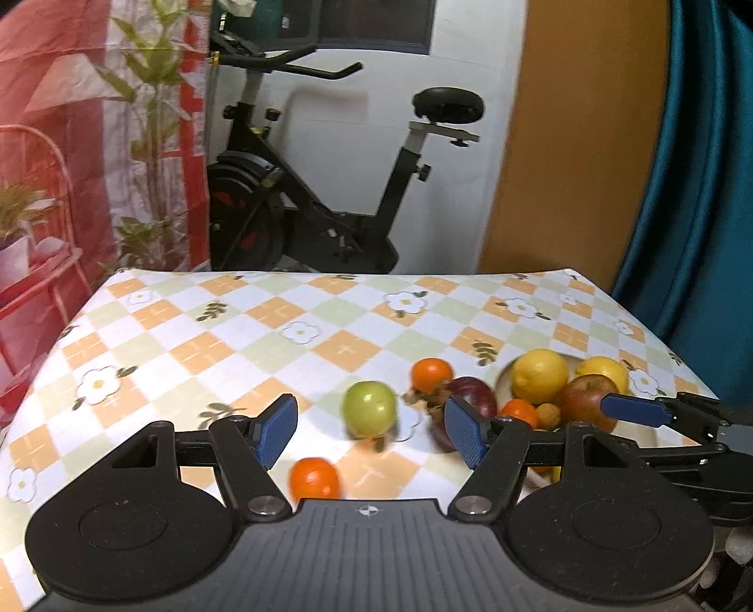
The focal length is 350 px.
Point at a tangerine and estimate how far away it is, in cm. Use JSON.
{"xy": [314, 479], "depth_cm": 21.4}
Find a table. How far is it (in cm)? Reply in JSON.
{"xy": [187, 329], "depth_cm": 37.6}
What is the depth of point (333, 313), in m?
0.440
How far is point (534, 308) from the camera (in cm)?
50.5
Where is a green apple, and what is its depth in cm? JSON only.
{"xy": [370, 406], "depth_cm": 26.8}
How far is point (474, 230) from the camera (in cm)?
129.1
